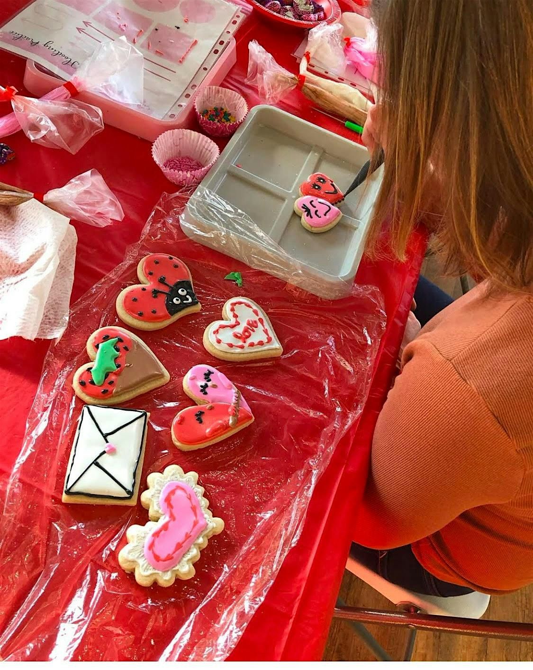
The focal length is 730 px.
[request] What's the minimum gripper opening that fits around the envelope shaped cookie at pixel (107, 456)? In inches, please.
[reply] 2.6 inches
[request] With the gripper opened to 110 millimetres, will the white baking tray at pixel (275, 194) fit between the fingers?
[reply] no
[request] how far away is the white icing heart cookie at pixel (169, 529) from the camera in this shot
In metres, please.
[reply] 0.655 metres
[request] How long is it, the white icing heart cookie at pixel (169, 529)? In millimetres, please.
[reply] 109 millimetres
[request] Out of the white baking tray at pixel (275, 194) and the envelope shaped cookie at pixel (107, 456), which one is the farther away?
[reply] the white baking tray
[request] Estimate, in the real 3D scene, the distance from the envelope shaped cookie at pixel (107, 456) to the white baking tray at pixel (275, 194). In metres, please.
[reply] 0.400 metres
